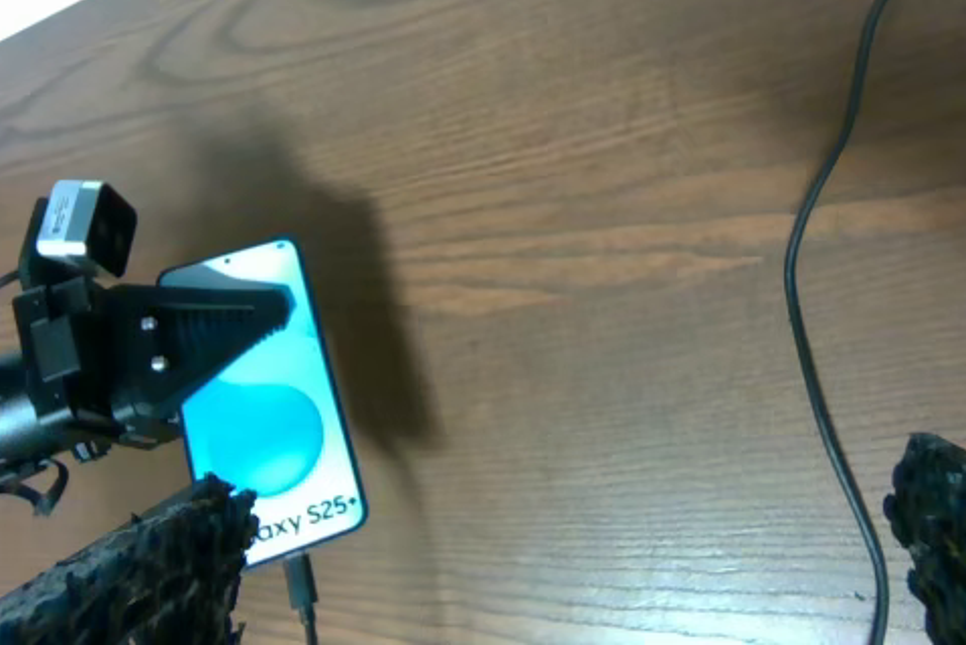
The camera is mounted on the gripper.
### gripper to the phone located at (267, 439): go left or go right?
Left for the phone located at (267, 439).

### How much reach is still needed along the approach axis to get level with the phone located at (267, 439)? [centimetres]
18.1 cm forward.

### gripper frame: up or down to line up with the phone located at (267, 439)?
You'd move down.

